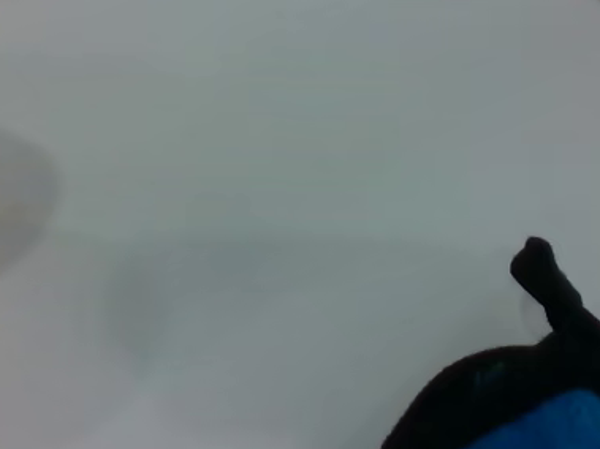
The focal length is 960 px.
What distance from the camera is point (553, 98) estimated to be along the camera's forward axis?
285 mm

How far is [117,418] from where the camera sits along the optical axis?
0.706 ft

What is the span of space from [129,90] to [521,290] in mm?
127

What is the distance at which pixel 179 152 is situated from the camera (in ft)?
0.88

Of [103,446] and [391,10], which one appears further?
[391,10]

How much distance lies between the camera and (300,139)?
0.27 m

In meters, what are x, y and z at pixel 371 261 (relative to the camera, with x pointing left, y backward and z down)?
(-0.018, -0.245, 0.010)

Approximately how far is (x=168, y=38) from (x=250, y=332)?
0.11 metres

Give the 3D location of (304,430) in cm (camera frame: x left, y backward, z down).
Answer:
(-0.1, -21.5, 4.6)

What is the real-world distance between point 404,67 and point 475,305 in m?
0.09

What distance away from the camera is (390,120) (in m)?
0.28

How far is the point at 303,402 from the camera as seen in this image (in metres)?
0.22

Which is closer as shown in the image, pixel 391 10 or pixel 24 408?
pixel 24 408

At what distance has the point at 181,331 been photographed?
23.0 cm

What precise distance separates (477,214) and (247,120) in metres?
0.07

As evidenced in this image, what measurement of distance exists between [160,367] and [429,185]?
8.9 cm

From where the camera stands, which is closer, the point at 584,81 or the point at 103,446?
the point at 103,446

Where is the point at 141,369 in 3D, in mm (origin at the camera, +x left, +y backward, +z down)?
(37, -224, 34)

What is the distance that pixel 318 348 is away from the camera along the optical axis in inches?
8.99

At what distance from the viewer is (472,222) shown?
254 millimetres
